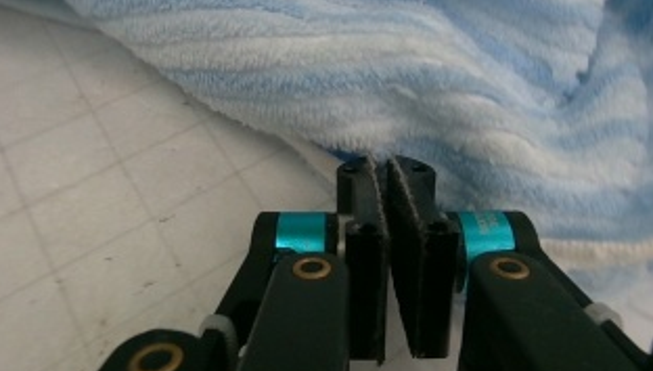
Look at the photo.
As the crow flies, the surface at (407, 195) to the surface at (201, 63) is 0.06 m.
Looking through the camera, the surface at (114, 166) is about 0.12 m away.
Seen from the camera, the surface at (222, 122) lies at a depth of 0.13 m.
